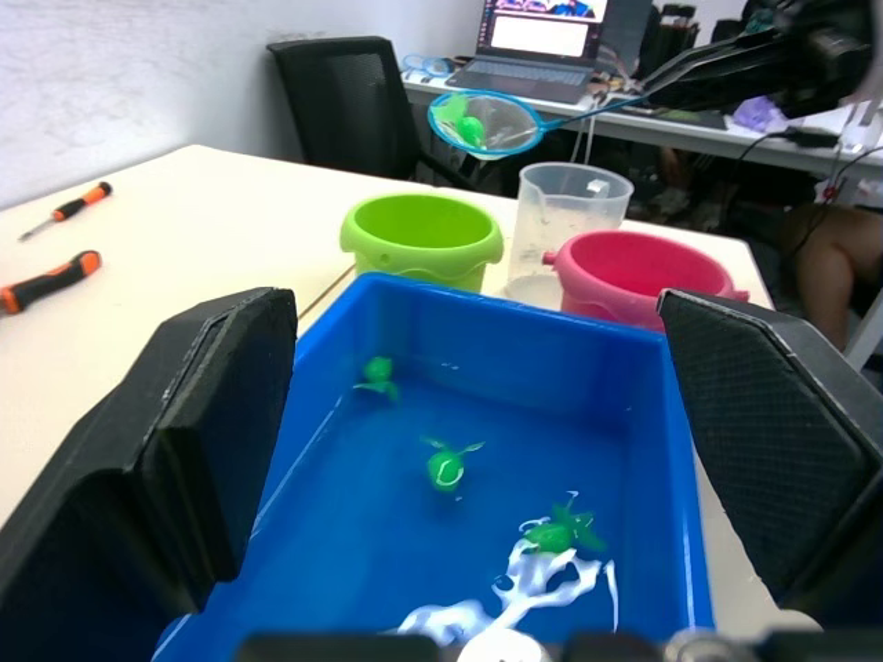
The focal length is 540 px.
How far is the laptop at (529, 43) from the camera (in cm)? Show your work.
True span ≈ 31.7 cm
Edges: (479, 36), (596, 53)
Apparent span = sqrt((596 - 479)^2 + (53 - 36)^2) = 118 px
Distance from the camera = focal length * true span / apparent span = 540 * 31.7 / 118 = 145.1 cm
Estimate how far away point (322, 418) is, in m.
0.30
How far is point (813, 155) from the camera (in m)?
1.03
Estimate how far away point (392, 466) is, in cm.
28.5
